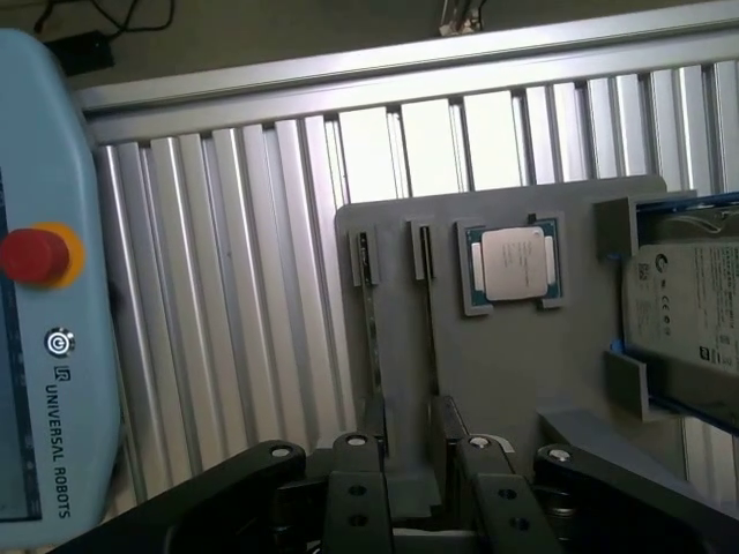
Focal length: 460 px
**Tell me the distance between the ram at (430, 328) and the hard drive at (682, 307). Answer in millimetres.**
Approx. 134 millimeters.

**Of pixel (311, 22) and the grey fixture at (508, 381), is the latter farther from the camera? (yes/no)**
No.

**Between the hard drive at (682, 307) and the processor at (514, 263), which is at greater depth?**
The processor.

**dist the grey fixture at (508, 381) to the processor at (514, 263)? Answer in millimetres.**
Approx. 76 millimeters.

**I want to know how far the ram at (430, 328) is from the camera. Answer in millimetres.**
Approx. 285 millimeters.

**If I'm looking through this camera, how far away is pixel (65, 346)? Answer in millimetres.**
Approx. 255 millimeters.

